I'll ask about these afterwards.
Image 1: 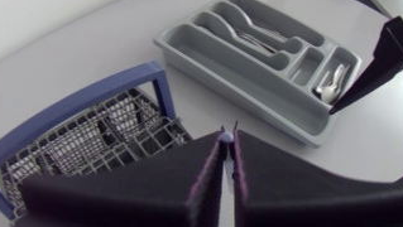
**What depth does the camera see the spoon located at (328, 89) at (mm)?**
513 millimeters.

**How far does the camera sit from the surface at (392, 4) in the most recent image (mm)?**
817 millimeters.

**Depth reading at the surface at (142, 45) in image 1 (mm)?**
602 millimeters.

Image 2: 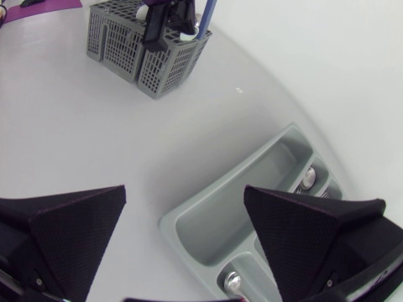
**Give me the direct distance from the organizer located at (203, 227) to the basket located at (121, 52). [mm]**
318 millimeters.

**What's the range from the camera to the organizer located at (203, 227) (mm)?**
243 millimeters.

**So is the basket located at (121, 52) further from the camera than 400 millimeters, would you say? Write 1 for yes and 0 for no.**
0

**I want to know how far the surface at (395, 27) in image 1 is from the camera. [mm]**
187 millimeters.

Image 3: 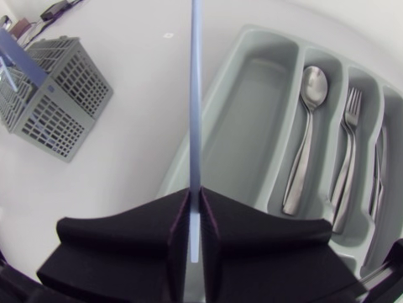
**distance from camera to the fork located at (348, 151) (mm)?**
190 millimeters.

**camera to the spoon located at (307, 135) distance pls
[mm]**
206 millimeters.

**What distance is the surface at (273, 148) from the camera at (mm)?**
167 millimeters.

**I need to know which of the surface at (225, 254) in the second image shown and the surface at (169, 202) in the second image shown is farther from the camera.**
The surface at (169, 202) in the second image shown.

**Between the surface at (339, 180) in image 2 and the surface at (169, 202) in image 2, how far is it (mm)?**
531 millimeters.

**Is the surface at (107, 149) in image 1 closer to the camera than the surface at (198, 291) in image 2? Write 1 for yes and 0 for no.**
0

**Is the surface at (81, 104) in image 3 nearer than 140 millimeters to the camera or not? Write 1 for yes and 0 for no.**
0

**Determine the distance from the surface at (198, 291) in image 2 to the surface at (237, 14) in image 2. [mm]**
905 millimeters.

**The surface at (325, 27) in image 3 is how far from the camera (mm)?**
293 millimeters.

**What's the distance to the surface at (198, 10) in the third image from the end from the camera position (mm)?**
592 millimeters.

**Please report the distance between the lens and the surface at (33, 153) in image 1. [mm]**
296 millimeters.

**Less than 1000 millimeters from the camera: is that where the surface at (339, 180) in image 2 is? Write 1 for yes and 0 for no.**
1

